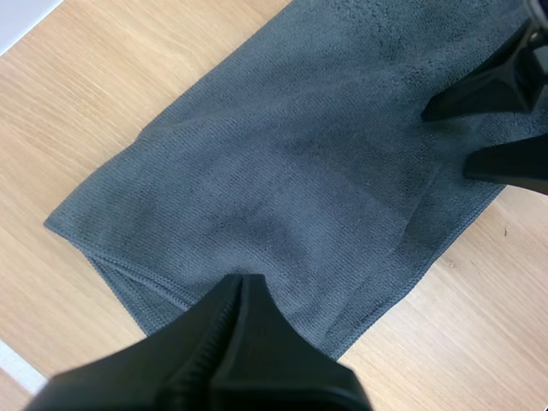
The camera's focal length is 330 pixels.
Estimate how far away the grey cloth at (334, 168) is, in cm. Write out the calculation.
True size ≈ 19.6 cm
Opposite edges: (230, 56), (427, 268)
Size in pixels = sqrt((427 - 230)^2 + (268 - 56)^2) = 289 px
Depth = focal length * true size / size in pixels = 330 * 19.6 / 289 = 22.4 cm
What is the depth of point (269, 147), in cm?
21.8
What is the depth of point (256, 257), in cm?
21.0
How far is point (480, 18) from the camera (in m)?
0.24
